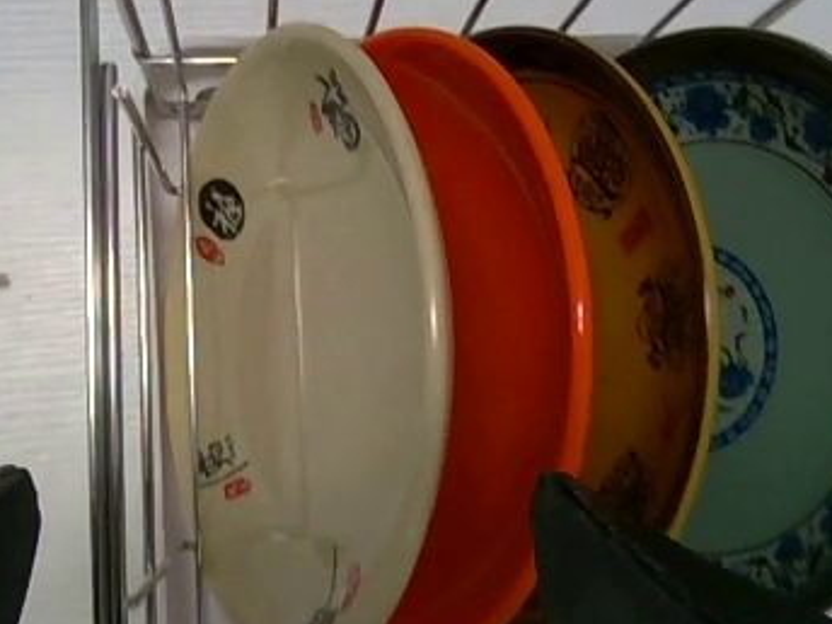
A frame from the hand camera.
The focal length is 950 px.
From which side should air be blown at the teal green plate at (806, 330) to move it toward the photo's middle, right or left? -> Right.
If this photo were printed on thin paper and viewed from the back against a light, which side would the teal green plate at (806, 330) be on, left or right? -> Left.
